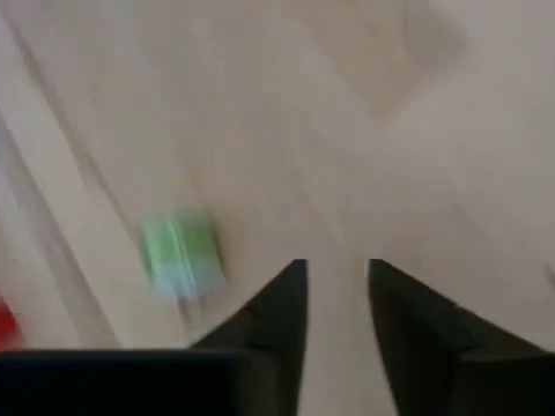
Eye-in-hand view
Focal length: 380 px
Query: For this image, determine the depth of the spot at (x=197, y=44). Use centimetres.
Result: 20.4 centimetres.
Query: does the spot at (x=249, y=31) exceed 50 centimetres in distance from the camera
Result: No.
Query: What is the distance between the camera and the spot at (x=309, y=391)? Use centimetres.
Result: 17.0 centimetres.
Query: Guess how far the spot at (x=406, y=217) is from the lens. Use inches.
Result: 6.1 inches.
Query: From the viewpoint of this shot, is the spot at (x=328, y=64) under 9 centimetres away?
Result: No.
